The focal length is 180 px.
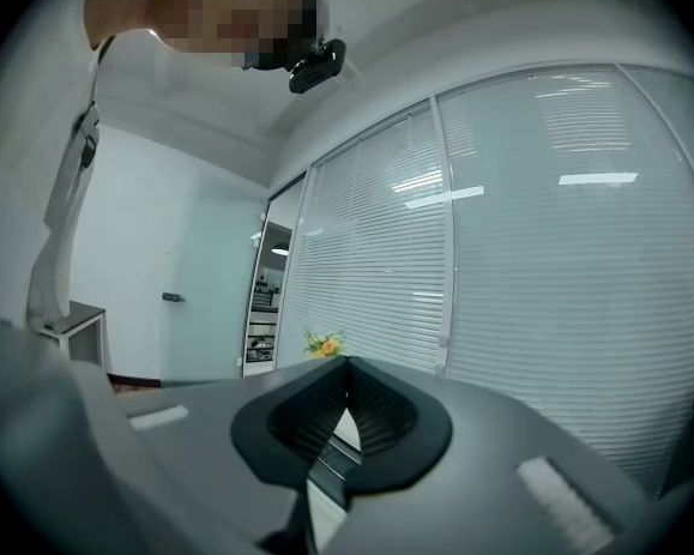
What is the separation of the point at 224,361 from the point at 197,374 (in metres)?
0.334

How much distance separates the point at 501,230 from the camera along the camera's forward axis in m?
0.453

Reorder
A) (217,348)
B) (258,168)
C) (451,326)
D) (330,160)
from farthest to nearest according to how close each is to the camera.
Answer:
(258,168) > (217,348) > (330,160) > (451,326)

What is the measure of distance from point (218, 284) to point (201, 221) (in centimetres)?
69.0

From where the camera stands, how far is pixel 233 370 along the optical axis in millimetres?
1714

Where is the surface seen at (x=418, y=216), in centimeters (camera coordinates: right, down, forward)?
(29.1, -24.6, 68.0)

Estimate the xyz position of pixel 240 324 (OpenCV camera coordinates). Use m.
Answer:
(-1.176, 0.525, 1.810)

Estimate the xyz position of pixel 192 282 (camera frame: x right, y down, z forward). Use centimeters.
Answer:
(-154.0, 6.1, 148.5)

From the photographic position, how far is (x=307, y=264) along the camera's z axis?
3.753ft

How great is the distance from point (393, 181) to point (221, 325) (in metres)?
2.036

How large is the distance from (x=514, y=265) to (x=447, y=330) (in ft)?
0.932

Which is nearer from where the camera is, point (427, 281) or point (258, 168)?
point (427, 281)

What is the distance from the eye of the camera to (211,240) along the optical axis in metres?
1.608

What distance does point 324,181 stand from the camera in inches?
47.96

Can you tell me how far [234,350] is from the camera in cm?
174.9

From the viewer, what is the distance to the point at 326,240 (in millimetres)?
1056

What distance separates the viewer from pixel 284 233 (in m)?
2.360

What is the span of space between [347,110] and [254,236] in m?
1.603

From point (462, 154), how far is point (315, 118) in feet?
6.059

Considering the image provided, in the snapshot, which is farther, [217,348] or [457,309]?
[217,348]

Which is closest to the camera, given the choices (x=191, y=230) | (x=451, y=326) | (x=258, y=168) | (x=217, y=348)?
(x=451, y=326)

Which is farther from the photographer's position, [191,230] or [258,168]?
[258,168]

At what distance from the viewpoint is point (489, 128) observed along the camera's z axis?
475mm
